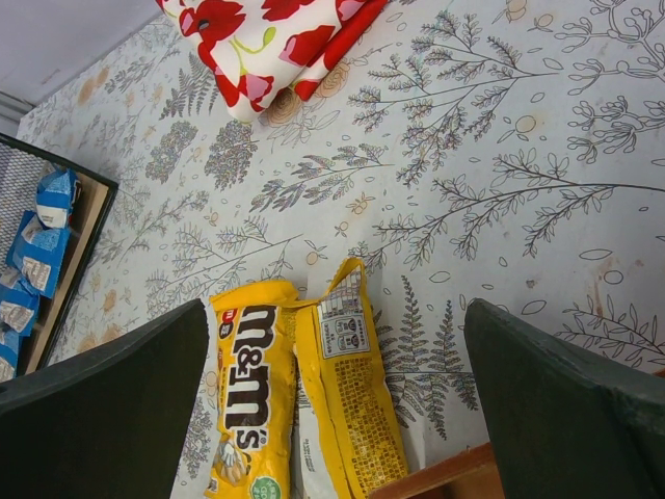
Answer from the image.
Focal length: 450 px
The camera sees the spot at x=73, y=451 at a depth of seven centimetres.
In this photo, of the spot at x=657, y=117 and the spot at x=352, y=44, the one closer to the camera is the spot at x=657, y=117.
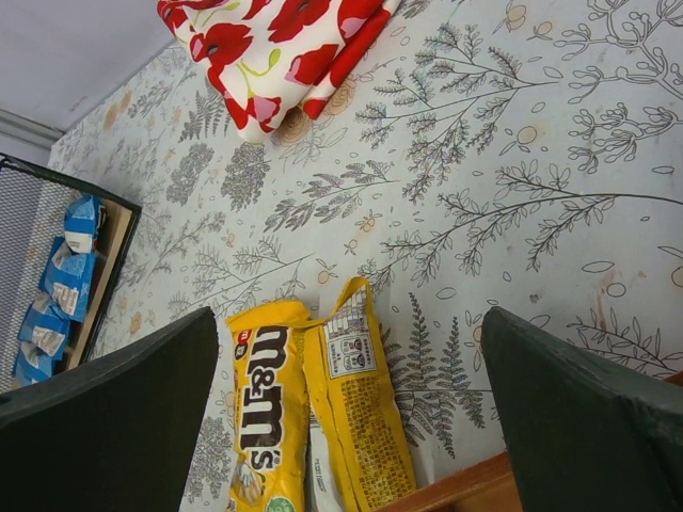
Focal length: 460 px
The camera sees the spot at x=514, y=329 at a depth of twelve centimetres.
In this photo, of the spot at x=29, y=170 and the spot at x=394, y=372, the one closer to the camera is the spot at x=394, y=372.
